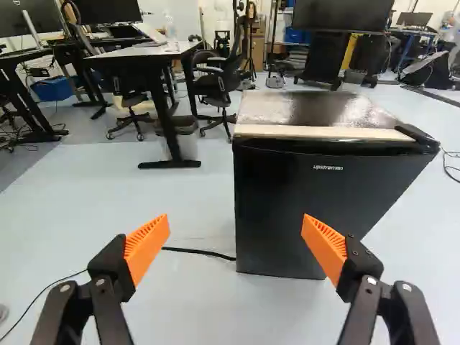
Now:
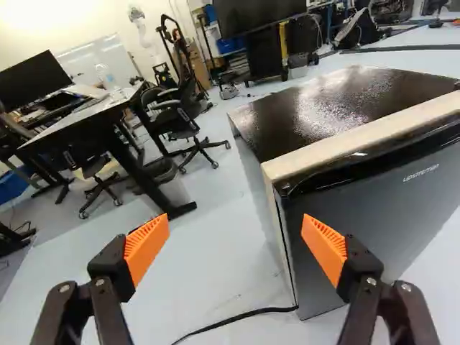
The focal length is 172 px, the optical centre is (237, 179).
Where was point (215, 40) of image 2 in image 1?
[284, 26]
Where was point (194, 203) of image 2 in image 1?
[199, 162]
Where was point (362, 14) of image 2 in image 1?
[440, 57]
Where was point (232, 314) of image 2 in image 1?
[188, 247]
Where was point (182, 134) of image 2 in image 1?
[214, 101]
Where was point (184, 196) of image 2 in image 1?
[193, 153]
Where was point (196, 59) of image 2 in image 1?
[259, 38]
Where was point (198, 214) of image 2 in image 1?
[198, 172]
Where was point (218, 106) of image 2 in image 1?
[259, 91]
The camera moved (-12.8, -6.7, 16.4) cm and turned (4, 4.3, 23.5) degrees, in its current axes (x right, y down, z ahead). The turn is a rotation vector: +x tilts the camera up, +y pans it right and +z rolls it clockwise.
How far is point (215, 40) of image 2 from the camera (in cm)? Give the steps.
Same point in image 1: (284, 26)
Lens distortion: small
Corrected for the turn = (284, 26) rotated by (-4, -4.3, -23.5) degrees = (210, 44)
Parallax in x = 210 - 215 = -5 px, too small to triangulate
Estimated depth ≈ 391.2 cm
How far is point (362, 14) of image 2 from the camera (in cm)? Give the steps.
Same point in image 1: (440, 57)
Lens distortion: too large to triangulate
Estimated depth ≈ 366.7 cm
